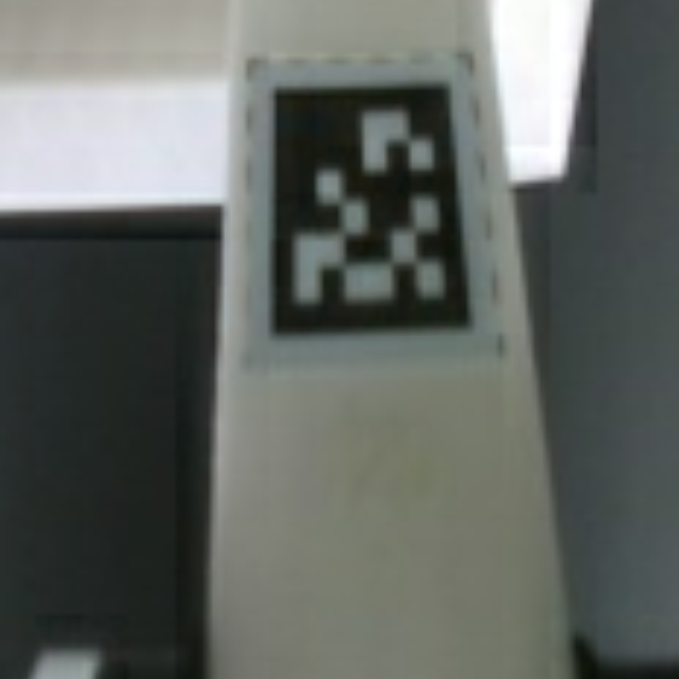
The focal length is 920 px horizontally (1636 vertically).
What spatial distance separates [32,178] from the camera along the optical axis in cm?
20.3

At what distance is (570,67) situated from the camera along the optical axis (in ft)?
0.654

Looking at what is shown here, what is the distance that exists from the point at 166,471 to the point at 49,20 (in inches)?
4.53

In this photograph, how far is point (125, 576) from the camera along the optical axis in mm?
320

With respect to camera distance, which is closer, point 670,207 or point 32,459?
point 670,207

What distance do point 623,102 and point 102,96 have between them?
135 millimetres

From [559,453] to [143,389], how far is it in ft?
0.437

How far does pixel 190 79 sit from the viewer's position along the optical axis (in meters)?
0.196

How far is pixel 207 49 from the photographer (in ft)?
0.652

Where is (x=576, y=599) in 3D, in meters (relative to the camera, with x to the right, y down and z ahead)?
(0.085, 0.052, 0.338)

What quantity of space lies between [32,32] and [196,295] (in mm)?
76

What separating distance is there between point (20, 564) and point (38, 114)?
0.469ft

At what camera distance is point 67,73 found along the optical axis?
0.196m

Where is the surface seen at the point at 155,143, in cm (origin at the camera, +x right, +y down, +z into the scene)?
(-4.1, -2.4, 20.1)

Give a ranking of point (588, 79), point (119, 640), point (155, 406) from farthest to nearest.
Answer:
point (119, 640) → point (155, 406) → point (588, 79)

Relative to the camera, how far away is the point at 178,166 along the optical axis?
0.669 ft

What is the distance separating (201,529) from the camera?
31.0cm

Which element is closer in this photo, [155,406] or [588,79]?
[588,79]

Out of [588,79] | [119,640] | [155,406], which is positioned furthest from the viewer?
[119,640]

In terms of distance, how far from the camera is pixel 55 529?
30.8cm

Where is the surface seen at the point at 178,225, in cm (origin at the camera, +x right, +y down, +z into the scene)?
(-4.5, -1.8, 25.4)

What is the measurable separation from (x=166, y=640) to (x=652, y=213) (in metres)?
0.187

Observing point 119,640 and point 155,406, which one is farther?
point 119,640
